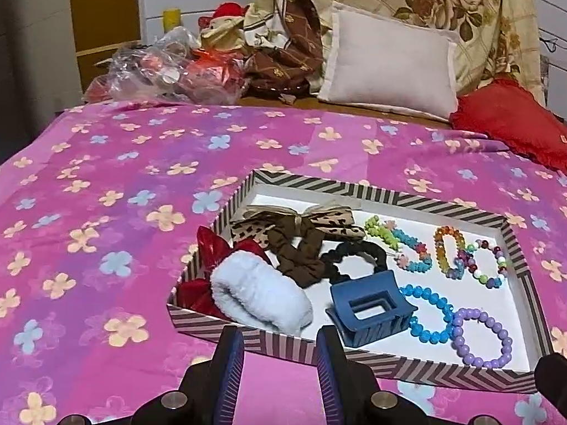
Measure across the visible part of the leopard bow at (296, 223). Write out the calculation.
Physical size ≈ 13.2 cm
Opposite edges: (231, 229), (353, 218)
Size in pixels = √((353 - 231)² + (229 - 218)²) = 122 px
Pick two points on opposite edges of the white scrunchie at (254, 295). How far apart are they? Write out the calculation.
Physical size ≈ 8.2 cm
Opposite edges: (215, 267), (302, 327)
Size in pixels = √((302 - 215)² + (327 - 267)²) = 106 px
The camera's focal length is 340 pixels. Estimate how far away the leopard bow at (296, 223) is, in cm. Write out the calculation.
Distance = focal length × physical size / size in pixels = 340 × 13.2 / 122 = 36.8 cm
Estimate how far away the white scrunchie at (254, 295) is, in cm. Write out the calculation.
Distance = focal length × physical size / size in pixels = 340 × 8.2 / 106 = 26.3 cm
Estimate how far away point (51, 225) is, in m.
0.389
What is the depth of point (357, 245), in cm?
34.5
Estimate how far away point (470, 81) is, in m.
0.871
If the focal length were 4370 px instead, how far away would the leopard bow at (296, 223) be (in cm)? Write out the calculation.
Distance = focal length × physical size / size in pixels = 4370 × 13.2 / 122 = 472.8 cm
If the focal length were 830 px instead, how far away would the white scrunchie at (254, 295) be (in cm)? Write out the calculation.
Distance = focal length × physical size / size in pixels = 830 × 8.2 / 106 = 64.2 cm
